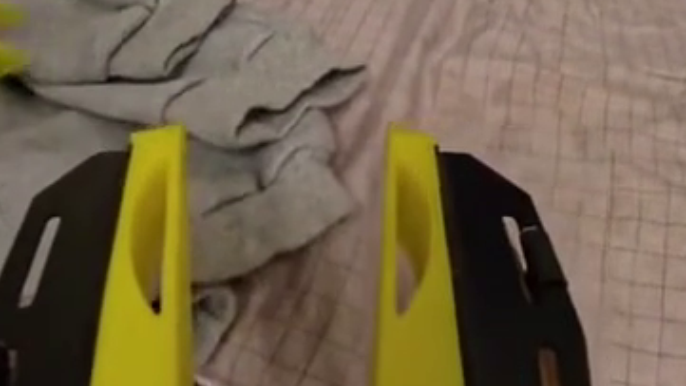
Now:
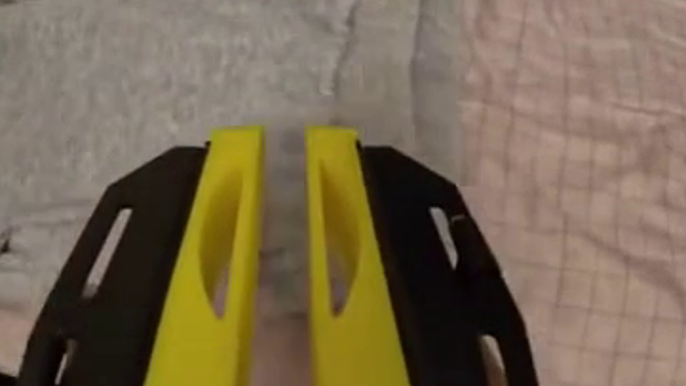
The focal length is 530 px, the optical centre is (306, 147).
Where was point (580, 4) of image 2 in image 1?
[613, 1]
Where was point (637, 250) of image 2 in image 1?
[675, 178]
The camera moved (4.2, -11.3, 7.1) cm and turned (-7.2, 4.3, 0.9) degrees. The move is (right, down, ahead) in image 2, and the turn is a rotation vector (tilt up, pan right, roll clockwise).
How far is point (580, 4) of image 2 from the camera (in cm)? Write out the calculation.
Match in image 1: (613, 1)
Lens distortion: too large to triangulate
Estimated depth ≈ 54.3 cm
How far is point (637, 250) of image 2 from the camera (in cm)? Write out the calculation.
Match in image 1: (675, 178)
Lens distortion: too large to triangulate
Estimated depth ≈ 37.3 cm
